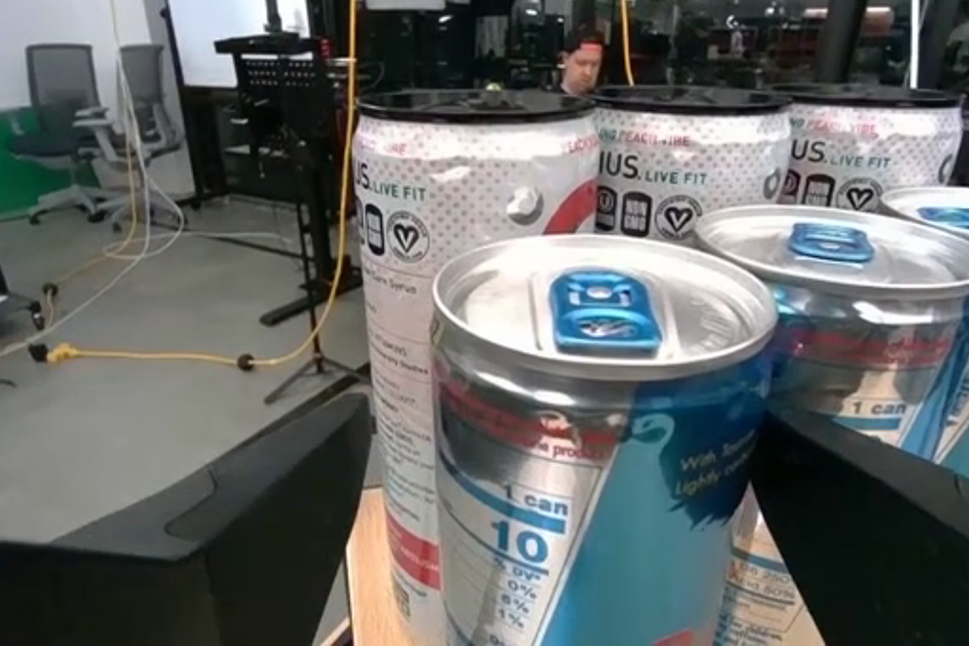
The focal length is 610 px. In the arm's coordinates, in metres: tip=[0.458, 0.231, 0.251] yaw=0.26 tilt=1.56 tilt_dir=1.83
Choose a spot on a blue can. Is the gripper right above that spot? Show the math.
Blue can: at (602, 461)
Spot straight below the gripper: (554, 417)
Gap right in the image ≈ 0.004 m
Gap up in the image ≈ -0.029 m
Image right, in the arm's axes = (cos(yaw), sin(yaw)) = (cos(0.26), sin(0.26)) = (0.966, 0.257)
Image up, in the arm's axes = (-sin(yaw), cos(yaw)) = (-0.257, 0.966)
Move = gap right × image right + gap up × image up = 0.004 × (0.966, 0.257) + (-0.029) × (-0.257, 0.966) = (0.011, -0.027) m
New position = tip + move = (0.458, 0.231) + (0.011, -0.027) = (0.469, 0.204) m
Distance to move = √(0.011² + (-0.027)²) = 0.029 m
Lined up (within 0.02 m)? 0.029 ≥ 0.02, so no
